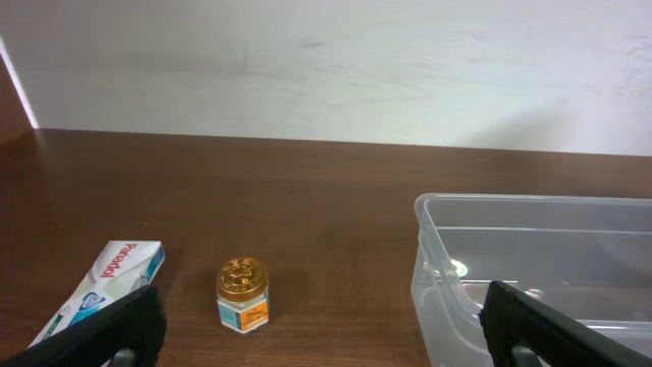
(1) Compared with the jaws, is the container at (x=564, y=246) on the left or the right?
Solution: Right
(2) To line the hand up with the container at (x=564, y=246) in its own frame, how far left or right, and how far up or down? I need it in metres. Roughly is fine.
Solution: 0.22 m right, 0.12 m down
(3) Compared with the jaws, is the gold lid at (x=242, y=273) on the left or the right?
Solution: Left
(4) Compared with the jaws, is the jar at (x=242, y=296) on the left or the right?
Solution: Left
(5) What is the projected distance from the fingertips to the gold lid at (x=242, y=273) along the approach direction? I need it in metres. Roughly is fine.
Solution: 0.13 m
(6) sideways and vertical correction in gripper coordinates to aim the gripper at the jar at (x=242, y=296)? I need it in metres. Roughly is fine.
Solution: 0.06 m left, 0.11 m down
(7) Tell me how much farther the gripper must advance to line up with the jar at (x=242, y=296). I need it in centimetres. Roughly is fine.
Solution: 12 cm
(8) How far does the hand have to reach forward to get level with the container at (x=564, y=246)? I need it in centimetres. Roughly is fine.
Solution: 18 cm
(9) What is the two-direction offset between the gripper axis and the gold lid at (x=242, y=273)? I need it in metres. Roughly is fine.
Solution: 0.07 m left, 0.11 m down
